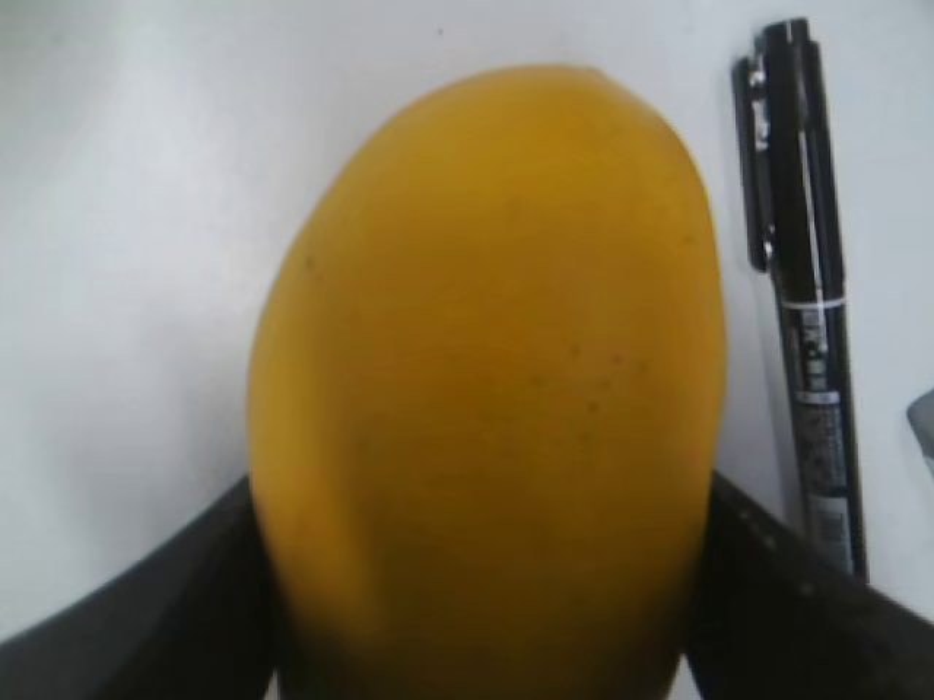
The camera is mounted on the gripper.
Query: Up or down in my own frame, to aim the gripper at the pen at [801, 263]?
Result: Up
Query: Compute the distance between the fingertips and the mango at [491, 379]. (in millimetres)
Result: 52 mm
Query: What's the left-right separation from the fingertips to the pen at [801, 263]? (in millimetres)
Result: Right by 56 mm
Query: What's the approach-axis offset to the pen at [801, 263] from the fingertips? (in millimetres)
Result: 24 mm
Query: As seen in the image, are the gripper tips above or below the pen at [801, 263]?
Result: Below
